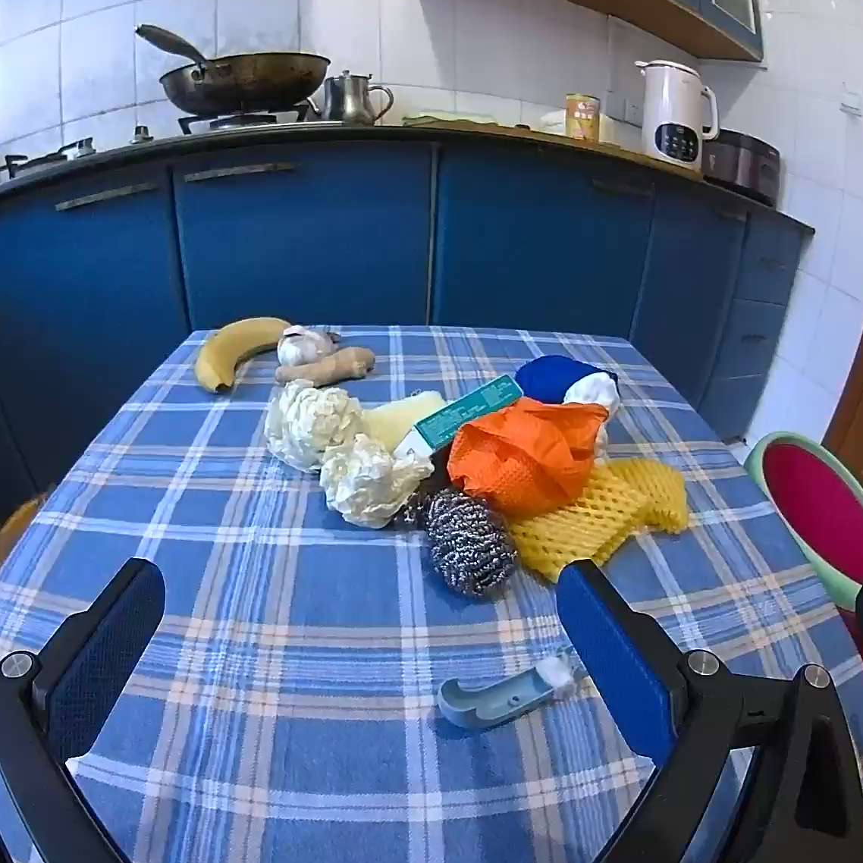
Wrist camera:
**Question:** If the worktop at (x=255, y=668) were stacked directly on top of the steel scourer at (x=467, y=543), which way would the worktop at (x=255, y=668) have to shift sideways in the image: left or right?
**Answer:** right

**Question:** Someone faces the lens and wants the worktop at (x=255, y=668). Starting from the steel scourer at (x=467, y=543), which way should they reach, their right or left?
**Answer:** right

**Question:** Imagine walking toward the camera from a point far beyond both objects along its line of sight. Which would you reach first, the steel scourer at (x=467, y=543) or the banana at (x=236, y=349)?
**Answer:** the banana

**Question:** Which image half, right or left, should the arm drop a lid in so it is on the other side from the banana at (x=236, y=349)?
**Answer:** right

